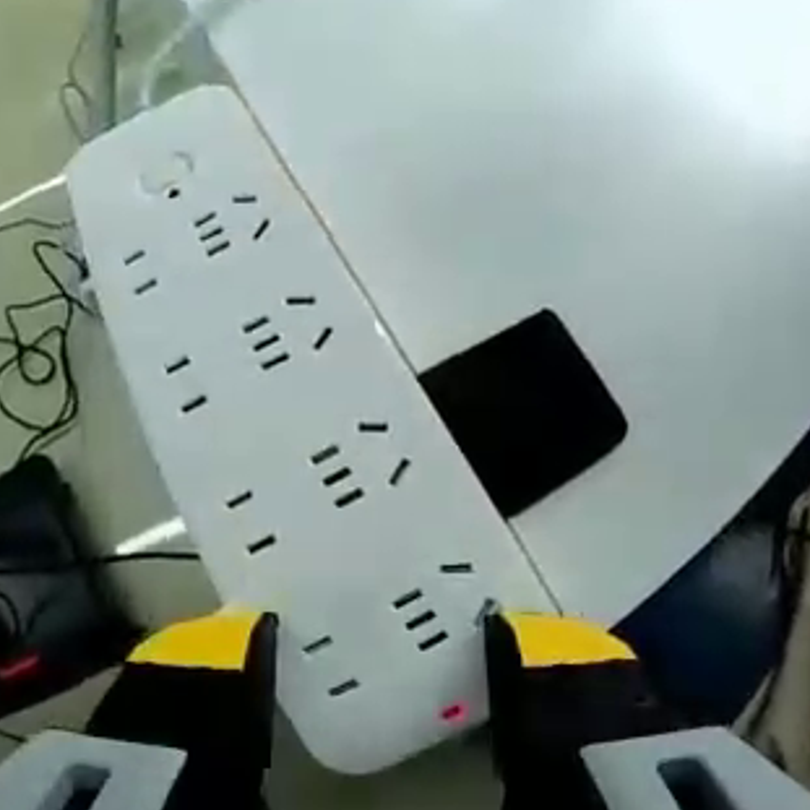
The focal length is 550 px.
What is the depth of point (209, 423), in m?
0.140
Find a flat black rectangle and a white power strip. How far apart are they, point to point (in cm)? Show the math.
Flat black rectangle: at (527, 410), depth ≈ 16.0 cm
White power strip: at (269, 425), depth ≈ 14.0 cm
Gap across the image ≈ 7.3 cm
Depth gap = 16.0 - 14.0 = 2.0 cm
Straight-line distance = √(gap across the image² + depth gap²) = √(7.3² + 2.0²) = 7.6 cm
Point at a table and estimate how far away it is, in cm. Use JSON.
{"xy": [647, 50], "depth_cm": 25.8}
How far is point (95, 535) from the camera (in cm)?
81.6
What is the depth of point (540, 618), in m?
0.095
